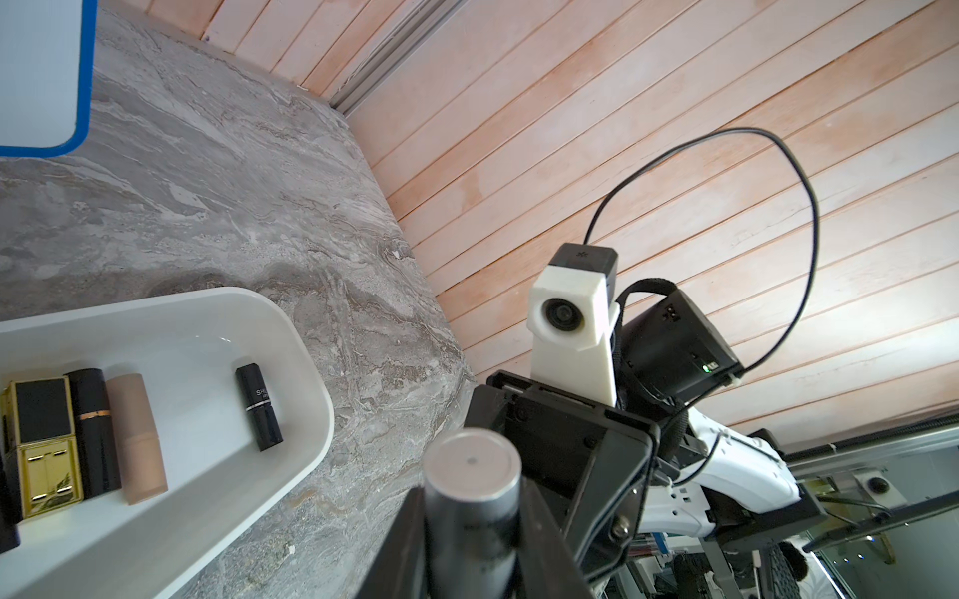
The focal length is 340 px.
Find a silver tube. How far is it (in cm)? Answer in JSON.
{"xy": [471, 458], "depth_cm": 8.3}
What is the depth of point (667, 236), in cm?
62.0
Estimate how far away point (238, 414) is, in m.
0.309
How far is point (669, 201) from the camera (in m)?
0.607
